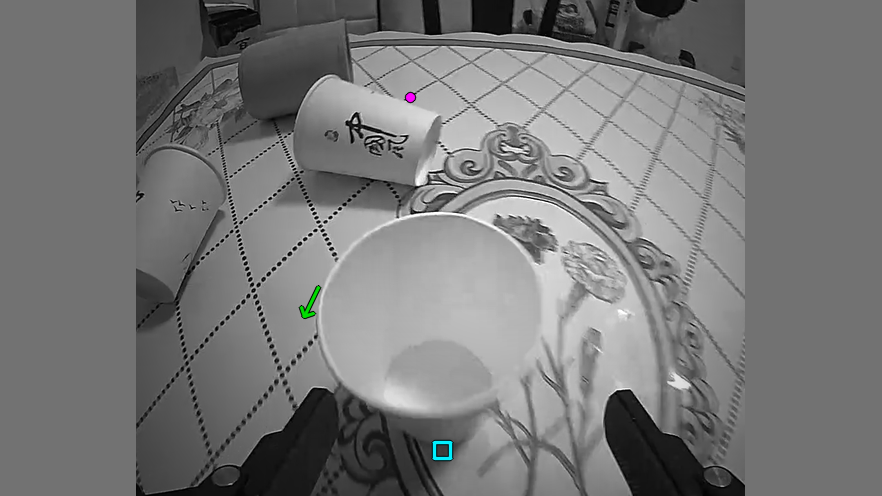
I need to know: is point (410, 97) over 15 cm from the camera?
Yes.
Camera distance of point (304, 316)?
21.4 cm.
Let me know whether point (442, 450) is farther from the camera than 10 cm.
Yes.
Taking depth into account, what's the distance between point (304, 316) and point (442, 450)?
10.6 cm.
